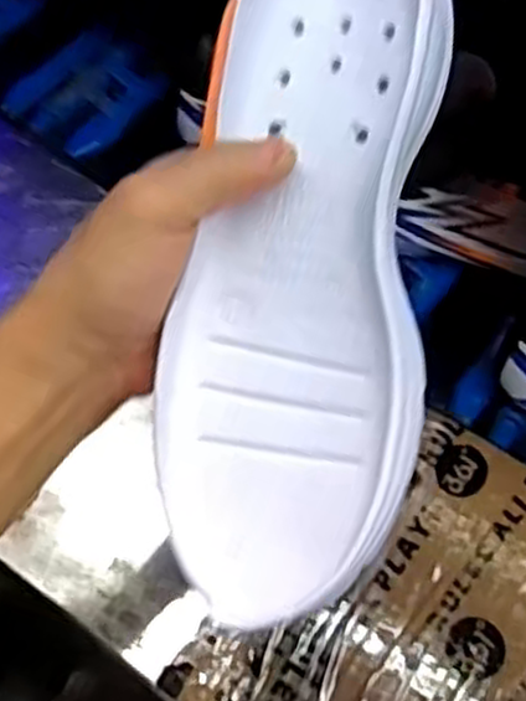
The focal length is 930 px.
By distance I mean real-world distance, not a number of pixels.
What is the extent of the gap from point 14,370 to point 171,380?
5.8 centimetres

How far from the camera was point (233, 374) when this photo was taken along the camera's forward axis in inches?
14.08

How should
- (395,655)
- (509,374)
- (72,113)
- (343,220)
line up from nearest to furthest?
(343,220)
(395,655)
(509,374)
(72,113)

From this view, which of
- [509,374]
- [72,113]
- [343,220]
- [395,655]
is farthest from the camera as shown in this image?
[72,113]

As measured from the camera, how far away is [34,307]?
34.9 cm

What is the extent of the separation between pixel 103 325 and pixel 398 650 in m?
0.279

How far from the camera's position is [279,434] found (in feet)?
1.140

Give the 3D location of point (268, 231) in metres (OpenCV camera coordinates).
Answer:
(0.002, -0.046, 0.361)

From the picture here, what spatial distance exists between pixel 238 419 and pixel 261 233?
0.072 meters

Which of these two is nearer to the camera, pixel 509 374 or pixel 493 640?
pixel 493 640

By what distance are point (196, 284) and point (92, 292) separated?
1.70 inches

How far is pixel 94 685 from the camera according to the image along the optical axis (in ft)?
2.201

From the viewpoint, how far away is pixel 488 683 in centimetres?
51.2

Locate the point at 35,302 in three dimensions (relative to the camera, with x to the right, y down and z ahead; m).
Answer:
(-0.084, -0.018, 0.350)

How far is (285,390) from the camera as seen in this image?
0.351 meters

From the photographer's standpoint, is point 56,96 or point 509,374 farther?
point 56,96

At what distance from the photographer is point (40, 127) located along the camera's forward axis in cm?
72.6

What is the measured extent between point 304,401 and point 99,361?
0.262 feet

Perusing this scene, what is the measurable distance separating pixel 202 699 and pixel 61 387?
237mm

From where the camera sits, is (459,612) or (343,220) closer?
(343,220)

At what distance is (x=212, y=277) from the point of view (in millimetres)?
364

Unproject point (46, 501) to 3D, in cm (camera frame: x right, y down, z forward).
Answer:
(-12.9, 9.0, 55.8)

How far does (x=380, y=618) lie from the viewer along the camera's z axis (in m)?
0.525
